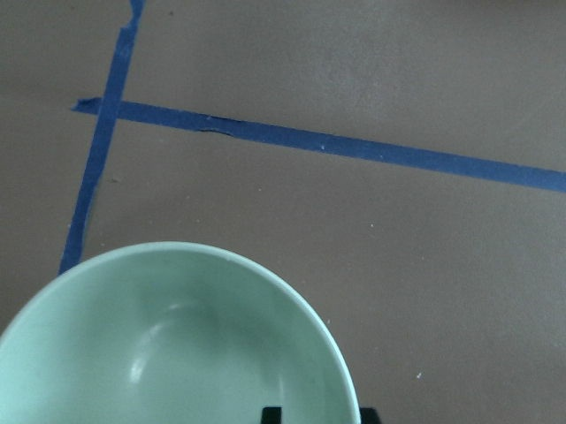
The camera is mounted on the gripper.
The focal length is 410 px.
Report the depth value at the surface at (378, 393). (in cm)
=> 19.0 centimeters
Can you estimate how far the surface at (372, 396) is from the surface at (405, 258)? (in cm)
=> 6.6 centimeters
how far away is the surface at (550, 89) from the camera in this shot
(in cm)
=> 20.9 centimeters
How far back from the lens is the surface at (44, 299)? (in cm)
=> 15.6 centimeters
